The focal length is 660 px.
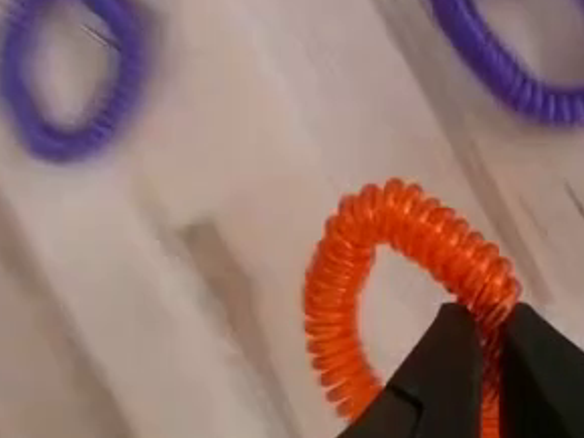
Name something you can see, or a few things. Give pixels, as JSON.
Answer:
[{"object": "orange spring keychain", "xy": [376, 289]}]

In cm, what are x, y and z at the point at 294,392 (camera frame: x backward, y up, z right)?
(-19.4, -5.0, 0.2)

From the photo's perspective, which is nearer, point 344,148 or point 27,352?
point 344,148

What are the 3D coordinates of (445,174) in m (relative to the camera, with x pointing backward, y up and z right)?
(-0.172, 0.012, 0.041)

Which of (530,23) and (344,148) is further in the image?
(344,148)

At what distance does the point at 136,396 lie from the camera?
21.2 cm

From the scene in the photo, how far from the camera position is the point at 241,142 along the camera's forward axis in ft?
0.63

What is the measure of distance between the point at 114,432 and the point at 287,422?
0.06 meters

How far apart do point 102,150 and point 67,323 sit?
0.181 feet

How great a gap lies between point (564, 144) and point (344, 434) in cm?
12.3

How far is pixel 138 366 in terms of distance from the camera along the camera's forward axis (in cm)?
21.1

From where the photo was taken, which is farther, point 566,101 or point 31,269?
point 31,269

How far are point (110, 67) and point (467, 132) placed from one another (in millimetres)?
104

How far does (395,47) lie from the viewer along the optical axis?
0.17m

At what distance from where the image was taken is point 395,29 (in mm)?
173

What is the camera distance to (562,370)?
0.07 metres

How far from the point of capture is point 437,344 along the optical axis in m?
0.09

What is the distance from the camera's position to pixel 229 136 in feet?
0.63
